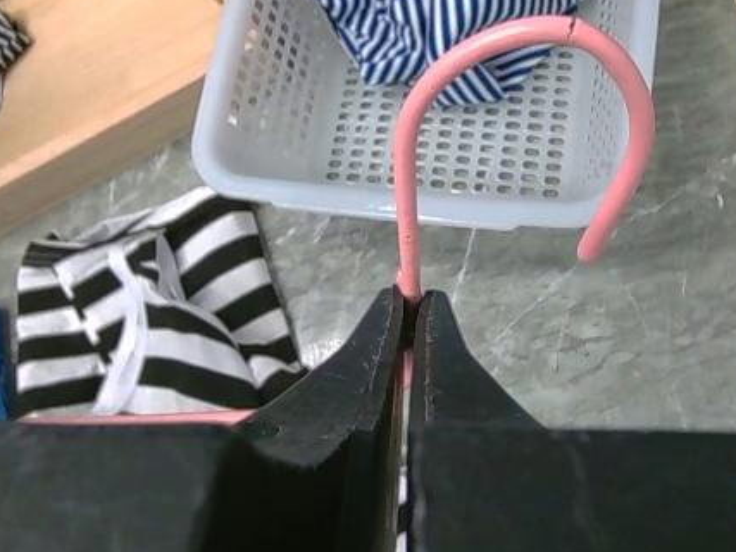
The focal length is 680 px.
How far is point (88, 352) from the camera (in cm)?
48.5
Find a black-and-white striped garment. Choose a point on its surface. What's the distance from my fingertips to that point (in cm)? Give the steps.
Where the fingertips would meet: at (413, 308), depth ~ 14.9 cm
Black-and-white striped garment: at (150, 313), depth ~ 46.3 cm
Ahead = object depth - fingertip depth = 46.3 - 14.9 = 31.4 cm
Right of the fingertips ~ -19.1 cm
Down from the fingertips ~ 4.2 cm
Total distance = sqrt(ahead**2 + right**2 + down**2) = sqrt(31.4**2 + (-19.1)**2 + 4.2**2) = 37.0 cm
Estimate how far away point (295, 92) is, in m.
0.48
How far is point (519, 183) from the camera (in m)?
0.47
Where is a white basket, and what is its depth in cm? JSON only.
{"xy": [292, 133], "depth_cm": 47.8}
